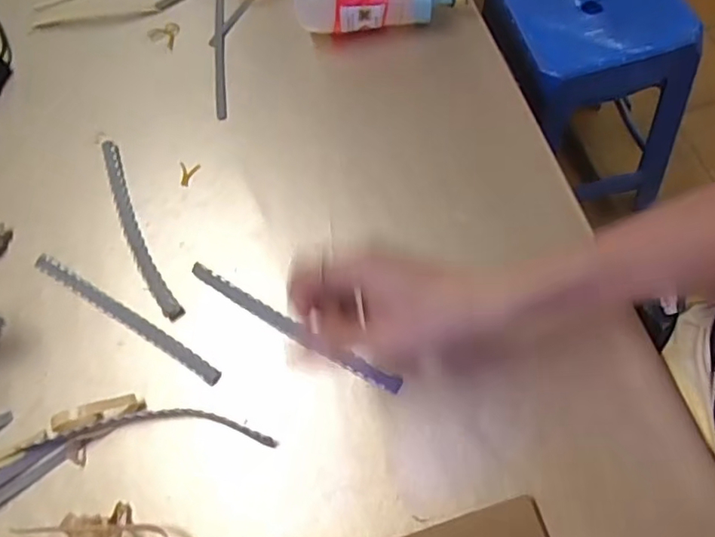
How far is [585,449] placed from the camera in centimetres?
39.8

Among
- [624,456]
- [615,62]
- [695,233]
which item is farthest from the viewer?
[615,62]

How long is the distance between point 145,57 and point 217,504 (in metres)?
0.430

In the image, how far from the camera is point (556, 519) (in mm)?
385

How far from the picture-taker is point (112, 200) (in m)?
0.532

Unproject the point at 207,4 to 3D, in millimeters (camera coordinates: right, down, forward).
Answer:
(-152, -268, 608)

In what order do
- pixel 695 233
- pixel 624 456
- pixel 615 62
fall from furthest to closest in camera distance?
pixel 615 62 → pixel 624 456 → pixel 695 233

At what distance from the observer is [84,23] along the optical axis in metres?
0.649

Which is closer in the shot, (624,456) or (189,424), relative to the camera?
(624,456)

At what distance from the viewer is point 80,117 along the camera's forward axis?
0.587m

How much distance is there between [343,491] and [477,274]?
174 millimetres

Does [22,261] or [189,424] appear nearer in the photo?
[189,424]

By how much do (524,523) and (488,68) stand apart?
15.11 inches

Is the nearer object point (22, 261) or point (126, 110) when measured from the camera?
point (22, 261)

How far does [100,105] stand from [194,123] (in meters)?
0.101

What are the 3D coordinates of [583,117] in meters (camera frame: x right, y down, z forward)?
(0.479, -0.321, 1.243)

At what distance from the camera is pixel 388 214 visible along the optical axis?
1.615ft

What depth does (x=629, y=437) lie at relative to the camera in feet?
1.307

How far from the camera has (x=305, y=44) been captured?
1.829 feet

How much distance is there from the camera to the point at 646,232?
365 millimetres

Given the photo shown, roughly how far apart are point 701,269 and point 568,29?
62.3 cm

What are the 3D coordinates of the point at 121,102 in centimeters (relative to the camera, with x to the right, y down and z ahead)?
(-22.5, -15.9, 58.3)

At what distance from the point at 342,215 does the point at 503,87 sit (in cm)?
19.1
